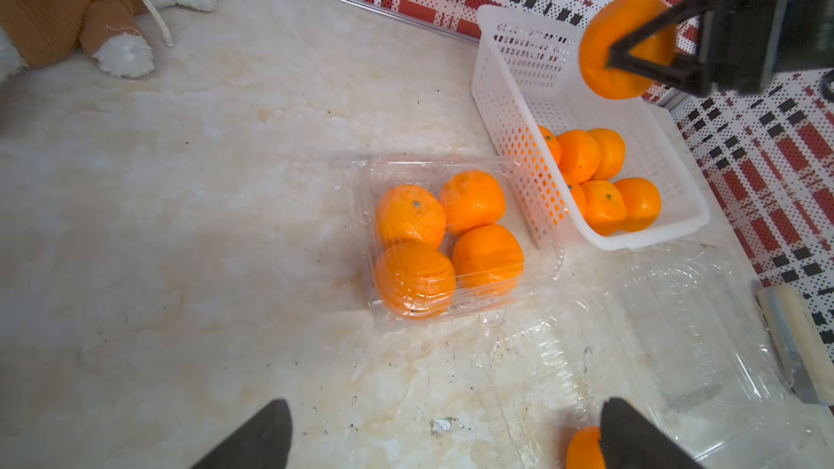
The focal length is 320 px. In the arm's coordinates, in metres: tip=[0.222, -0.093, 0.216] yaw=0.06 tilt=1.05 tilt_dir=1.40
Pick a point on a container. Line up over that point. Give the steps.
Container: pixel (384, 173)
Spot straight below the gripper: (352, 432)
Error right in the picture ≈ 0.001 m
Error up in the picture ≈ 0.250 m
Picture right, in the arm's axes = (cos(yaw), sin(yaw)) = (cos(0.06), sin(0.06)) = (0.998, 0.060)
Picture up, in the arm's axes = (-sin(yaw), cos(yaw)) = (-0.060, 0.998)
Move = error right × picture right + error up × picture up = 0.001 × (0.998, 0.060) + 0.250 × (-0.060, 0.998) = (-0.014, 0.250) m
Target = tip + move = (0.222, -0.093) + (-0.014, 0.250) = (0.208, 0.157) m
Distance to move = √((-0.014)² + 0.250²) = 0.250 m
Already lined up (within 0.02 m)? 0.250 ≥ 0.02, so no
